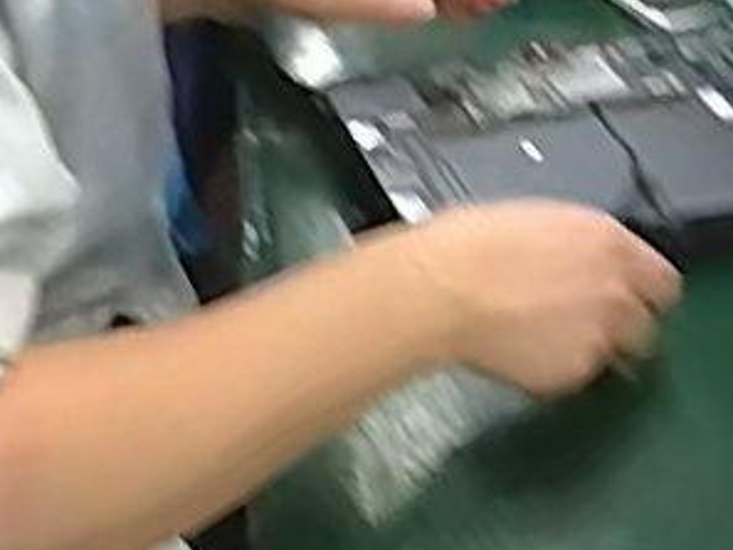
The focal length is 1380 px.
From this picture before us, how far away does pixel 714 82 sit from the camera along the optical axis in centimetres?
80.8

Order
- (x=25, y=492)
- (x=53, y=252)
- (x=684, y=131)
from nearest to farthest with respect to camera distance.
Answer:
1. (x=25, y=492)
2. (x=53, y=252)
3. (x=684, y=131)

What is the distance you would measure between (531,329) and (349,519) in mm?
110

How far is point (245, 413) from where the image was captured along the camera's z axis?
0.494m

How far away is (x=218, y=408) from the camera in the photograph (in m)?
0.491

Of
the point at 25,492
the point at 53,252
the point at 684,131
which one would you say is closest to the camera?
the point at 25,492

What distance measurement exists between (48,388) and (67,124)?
137 millimetres

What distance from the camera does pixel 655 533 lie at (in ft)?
2.534

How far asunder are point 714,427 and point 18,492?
0.435 meters

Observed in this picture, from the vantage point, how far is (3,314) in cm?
46.1

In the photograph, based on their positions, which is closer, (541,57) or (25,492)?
(25,492)

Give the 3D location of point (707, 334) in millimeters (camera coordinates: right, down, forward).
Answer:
(180, 30, 772)

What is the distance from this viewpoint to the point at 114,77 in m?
0.590

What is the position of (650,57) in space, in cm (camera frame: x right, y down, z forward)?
(16.4, -12.7, 81.9)

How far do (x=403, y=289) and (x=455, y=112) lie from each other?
26.3cm

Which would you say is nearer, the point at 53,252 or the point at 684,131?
the point at 53,252

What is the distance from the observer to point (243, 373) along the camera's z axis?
49.6 cm

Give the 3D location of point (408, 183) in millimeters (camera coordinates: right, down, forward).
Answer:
(22, -48, 736)

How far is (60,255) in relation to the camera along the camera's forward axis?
0.602 m

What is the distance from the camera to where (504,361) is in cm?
55.8

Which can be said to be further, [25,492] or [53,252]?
[53,252]

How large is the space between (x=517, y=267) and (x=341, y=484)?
0.122m

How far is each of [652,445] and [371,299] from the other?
308mm
